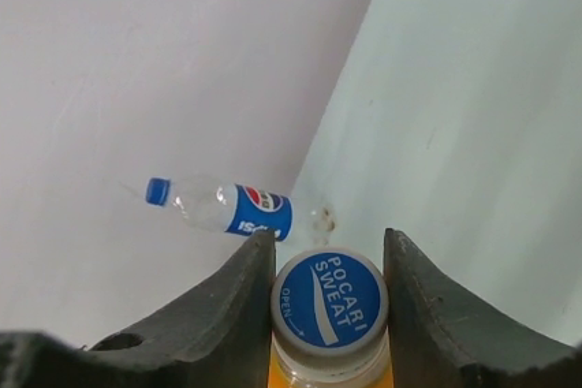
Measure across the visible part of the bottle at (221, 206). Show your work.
Physical size: about 24.3 cm
Edge pixels: (146, 188), (329, 233)
Size in pixels = sqrt((329 - 146)^2 + (233 - 188)^2) = 188 px
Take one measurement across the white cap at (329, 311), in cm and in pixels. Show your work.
Physical size: about 3.3 cm
Edge pixels: (329, 249), (329, 381)
Size in pixels = 381 - 249 = 132 px
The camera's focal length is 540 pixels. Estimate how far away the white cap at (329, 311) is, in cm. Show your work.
Distance = focal length * physical size / size in pixels = 540 * 3.3 / 132 = 13.5 cm
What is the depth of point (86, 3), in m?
0.666
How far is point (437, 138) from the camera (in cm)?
58.6
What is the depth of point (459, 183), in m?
0.541
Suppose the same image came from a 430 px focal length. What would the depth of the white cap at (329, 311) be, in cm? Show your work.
Distance = focal length * physical size / size in pixels = 430 * 3.3 / 132 = 10.8 cm
